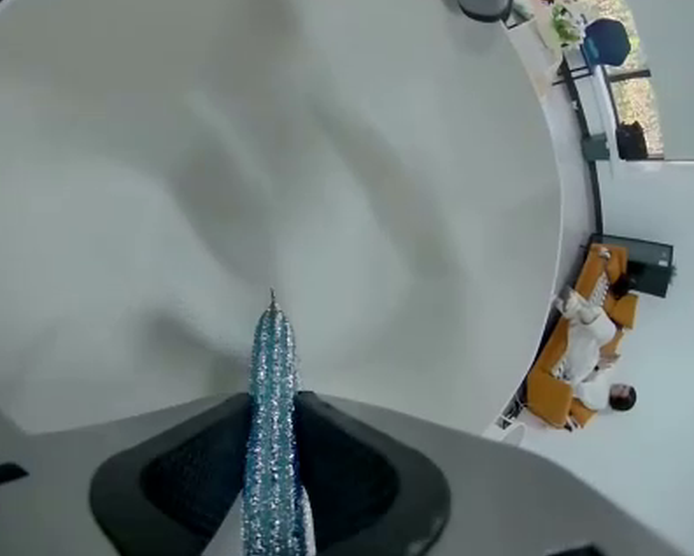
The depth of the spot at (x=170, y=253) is 14 centimeters.
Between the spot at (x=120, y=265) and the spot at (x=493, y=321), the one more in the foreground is the spot at (x=120, y=265).
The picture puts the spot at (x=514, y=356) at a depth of 18 centimeters.
